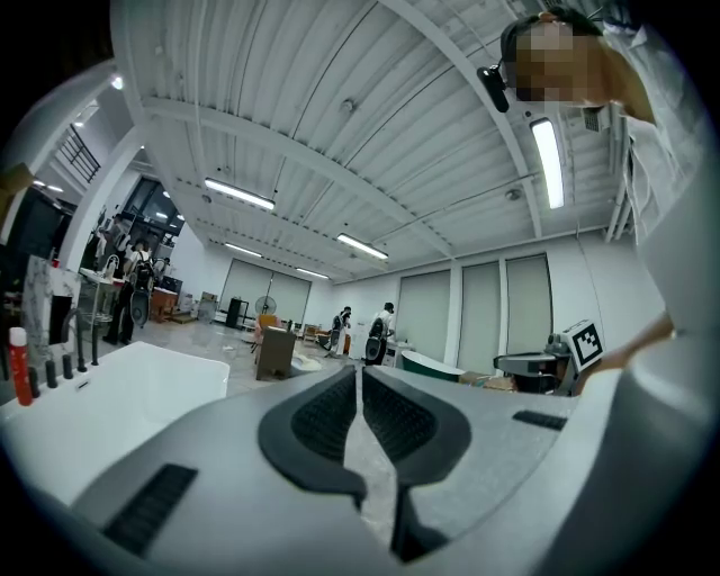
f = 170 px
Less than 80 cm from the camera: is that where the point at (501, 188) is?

No.

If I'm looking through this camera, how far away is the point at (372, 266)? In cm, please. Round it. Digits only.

454

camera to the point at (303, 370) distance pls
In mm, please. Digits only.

2449

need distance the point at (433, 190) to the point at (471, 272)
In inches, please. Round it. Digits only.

84

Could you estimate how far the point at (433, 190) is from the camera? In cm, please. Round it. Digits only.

207

